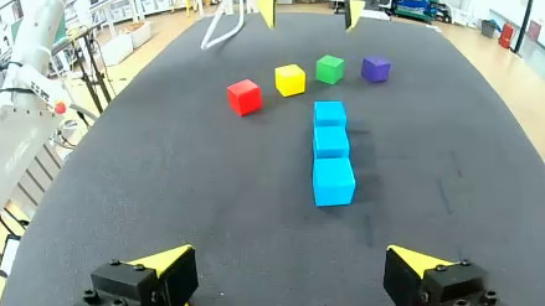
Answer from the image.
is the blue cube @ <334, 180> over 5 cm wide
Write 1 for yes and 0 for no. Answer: 0
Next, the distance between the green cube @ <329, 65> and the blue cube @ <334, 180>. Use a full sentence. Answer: A straight line from the green cube @ <329, 65> to the blue cube @ <334, 180> would be 20.4 cm long.
